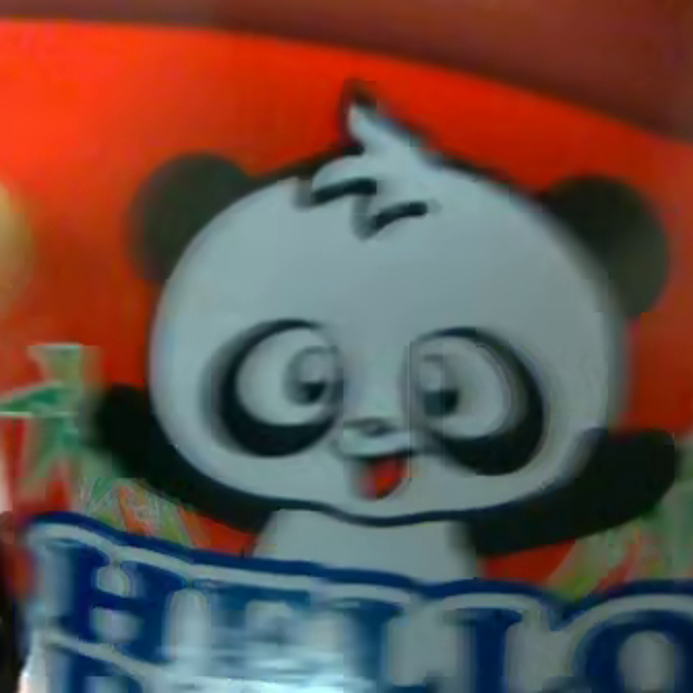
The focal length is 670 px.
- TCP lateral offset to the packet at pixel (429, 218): Right 0.6 cm.
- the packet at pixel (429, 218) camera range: 4.0 cm.
